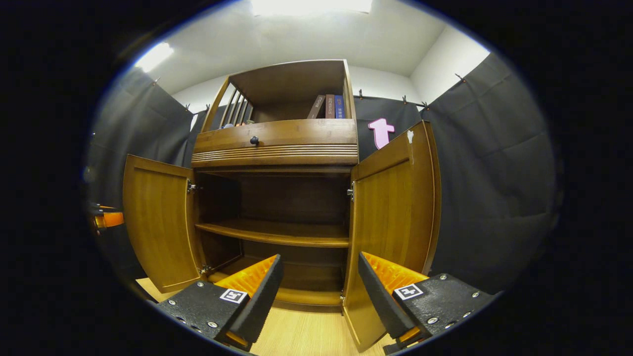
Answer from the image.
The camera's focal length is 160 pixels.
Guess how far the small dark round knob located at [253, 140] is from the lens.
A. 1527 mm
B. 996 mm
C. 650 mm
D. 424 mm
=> D.
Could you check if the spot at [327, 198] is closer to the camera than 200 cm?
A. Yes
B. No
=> A.
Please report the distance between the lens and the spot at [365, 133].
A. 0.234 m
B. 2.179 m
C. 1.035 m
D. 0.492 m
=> C.
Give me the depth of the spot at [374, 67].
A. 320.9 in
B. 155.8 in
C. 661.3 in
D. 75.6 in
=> D.
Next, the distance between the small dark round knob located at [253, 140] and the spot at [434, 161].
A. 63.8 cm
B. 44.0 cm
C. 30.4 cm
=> B.
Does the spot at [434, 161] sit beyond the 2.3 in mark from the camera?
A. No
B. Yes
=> B.
